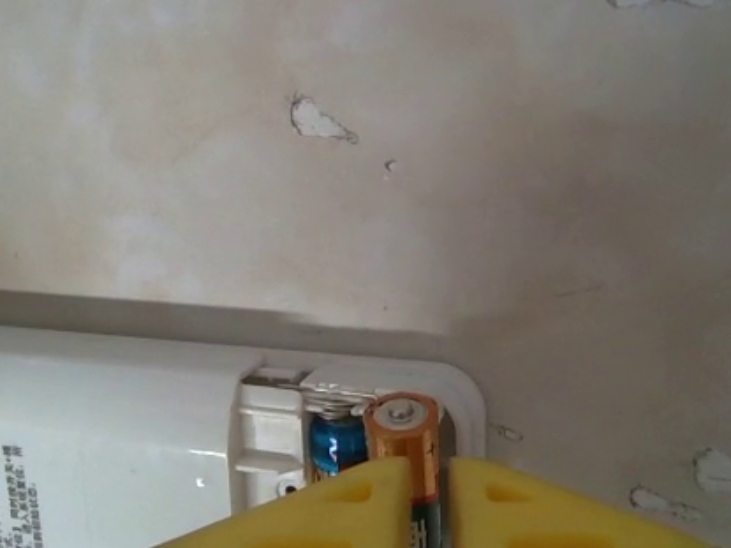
the remote near x=59, y=453 z distance from camera (m): 0.119
measured distance the surface at x=548, y=406 to the blue battery near x=335, y=443 (m): 0.033
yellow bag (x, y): Not in this picture
